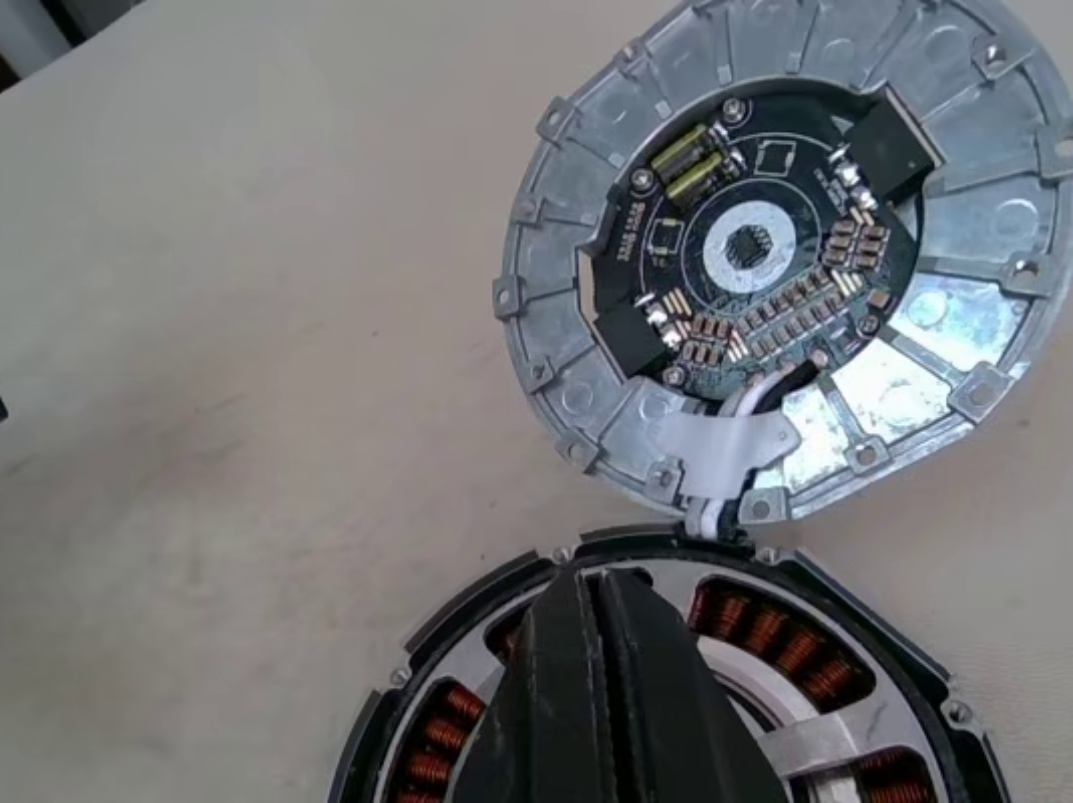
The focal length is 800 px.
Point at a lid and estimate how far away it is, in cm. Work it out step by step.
Pixel: (794, 229)
Edges: (503, 268), (1071, 268)
Size in pixels = 1071 - 503 = 568 px
Real size: about 8.7 cm
Depth = focal length * real size / size in pixels = 800 * 8.7 / 568 = 12.3 cm
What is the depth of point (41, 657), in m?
0.195
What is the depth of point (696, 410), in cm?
12.7
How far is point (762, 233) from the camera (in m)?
0.125
